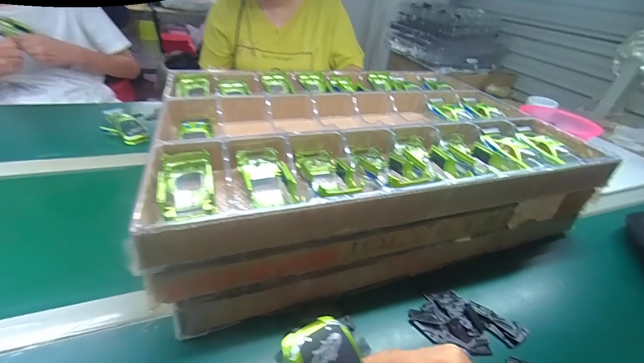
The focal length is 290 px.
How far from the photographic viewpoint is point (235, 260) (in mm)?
295

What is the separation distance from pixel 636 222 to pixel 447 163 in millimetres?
392

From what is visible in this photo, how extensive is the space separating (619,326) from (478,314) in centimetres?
28.9

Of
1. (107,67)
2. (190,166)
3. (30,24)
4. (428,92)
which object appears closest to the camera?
(190,166)

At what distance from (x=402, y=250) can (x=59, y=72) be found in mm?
1176

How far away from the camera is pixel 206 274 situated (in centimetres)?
29.2

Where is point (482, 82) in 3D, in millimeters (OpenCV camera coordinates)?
(692, -428, 1261)

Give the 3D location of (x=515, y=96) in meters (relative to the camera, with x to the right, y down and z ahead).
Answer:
(0.789, -0.347, 1.191)

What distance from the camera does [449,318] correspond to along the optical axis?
1.202 ft

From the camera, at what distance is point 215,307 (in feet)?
1.02

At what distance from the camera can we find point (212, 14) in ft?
2.99

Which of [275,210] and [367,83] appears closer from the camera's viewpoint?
[275,210]

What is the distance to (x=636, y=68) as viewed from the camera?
0.85 m

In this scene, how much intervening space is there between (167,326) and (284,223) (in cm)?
17.5

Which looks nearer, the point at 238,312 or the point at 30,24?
the point at 238,312

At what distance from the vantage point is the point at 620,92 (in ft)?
3.15

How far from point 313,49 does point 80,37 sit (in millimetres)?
734

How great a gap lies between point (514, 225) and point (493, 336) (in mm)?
174

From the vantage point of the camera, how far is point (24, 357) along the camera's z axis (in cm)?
29.1

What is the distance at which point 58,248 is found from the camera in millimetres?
840

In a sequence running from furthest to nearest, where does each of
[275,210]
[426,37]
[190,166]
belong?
[426,37] → [190,166] → [275,210]

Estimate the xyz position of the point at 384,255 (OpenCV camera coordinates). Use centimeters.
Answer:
(8.1, 9.6, 37.7)

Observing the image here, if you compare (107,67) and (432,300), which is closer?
(432,300)
